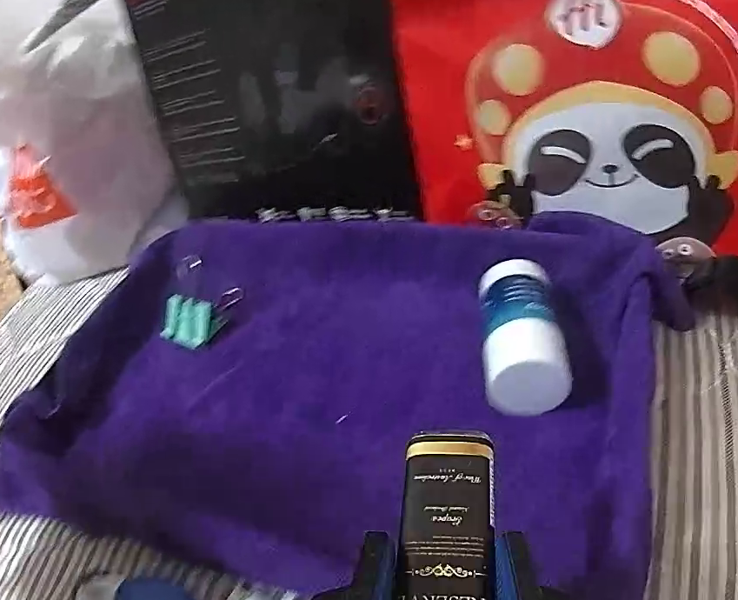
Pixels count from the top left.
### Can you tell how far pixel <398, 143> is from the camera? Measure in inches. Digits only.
13.2

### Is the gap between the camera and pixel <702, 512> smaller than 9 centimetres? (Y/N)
N

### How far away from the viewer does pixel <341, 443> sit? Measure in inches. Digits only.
9.4

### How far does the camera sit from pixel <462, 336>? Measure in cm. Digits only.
27.7

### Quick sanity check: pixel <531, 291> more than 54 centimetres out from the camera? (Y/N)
N

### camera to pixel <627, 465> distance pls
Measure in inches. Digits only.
6.5

